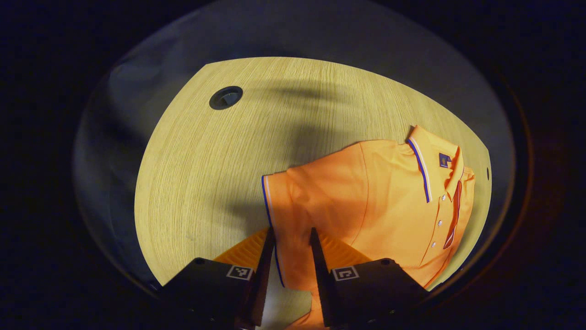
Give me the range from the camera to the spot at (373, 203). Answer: 6.3 inches
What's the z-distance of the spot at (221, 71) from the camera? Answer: 9.5 inches
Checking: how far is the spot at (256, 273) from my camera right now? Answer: 2.5 inches
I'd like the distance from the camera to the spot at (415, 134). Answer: 6.9 inches
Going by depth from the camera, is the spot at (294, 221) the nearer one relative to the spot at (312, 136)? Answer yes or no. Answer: yes
